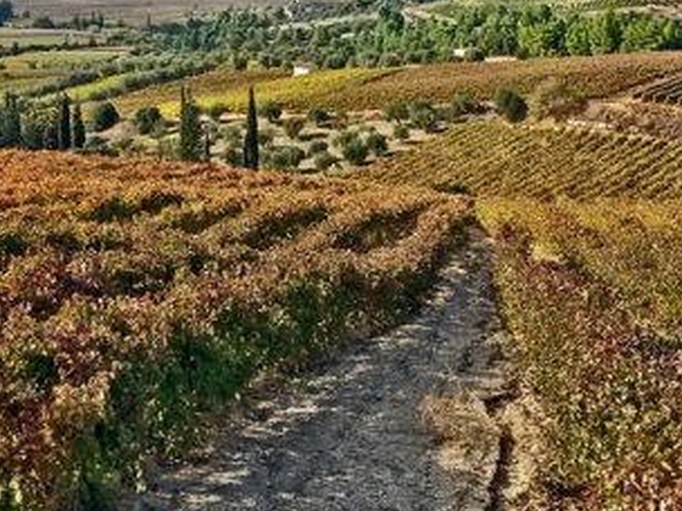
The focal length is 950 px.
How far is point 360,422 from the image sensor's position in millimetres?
17495

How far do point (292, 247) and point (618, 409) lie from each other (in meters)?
15.5

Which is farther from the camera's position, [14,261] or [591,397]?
[14,261]

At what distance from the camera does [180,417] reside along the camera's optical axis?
45.7ft

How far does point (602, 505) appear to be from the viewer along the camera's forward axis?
11.9 metres

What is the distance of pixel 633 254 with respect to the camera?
112 ft

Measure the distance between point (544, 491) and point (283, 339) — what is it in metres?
6.20

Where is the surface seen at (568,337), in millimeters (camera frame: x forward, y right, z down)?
(17312, 3969, 1447)

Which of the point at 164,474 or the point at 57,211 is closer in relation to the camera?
the point at 164,474

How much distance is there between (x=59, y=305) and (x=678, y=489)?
36.5ft

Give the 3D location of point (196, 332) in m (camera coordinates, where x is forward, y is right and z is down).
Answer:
(15.06, -2.34, 1.24)

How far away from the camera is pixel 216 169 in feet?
177

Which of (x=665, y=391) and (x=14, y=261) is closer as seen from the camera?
(x=665, y=391)

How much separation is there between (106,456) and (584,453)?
631 cm

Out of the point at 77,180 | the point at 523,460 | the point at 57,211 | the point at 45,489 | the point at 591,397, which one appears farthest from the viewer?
the point at 77,180

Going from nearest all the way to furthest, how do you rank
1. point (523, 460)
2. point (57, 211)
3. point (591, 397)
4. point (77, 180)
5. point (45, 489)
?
point (45, 489), point (591, 397), point (523, 460), point (57, 211), point (77, 180)

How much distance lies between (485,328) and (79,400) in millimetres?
18268

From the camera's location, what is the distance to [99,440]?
38.8 ft

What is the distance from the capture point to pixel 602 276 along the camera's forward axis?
30440 mm

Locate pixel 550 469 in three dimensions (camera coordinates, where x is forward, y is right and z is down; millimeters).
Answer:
(14739, 3109, 3227)

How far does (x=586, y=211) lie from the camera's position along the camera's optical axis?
5813 cm

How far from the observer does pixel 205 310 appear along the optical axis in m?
16.0

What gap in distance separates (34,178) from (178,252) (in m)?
15.0
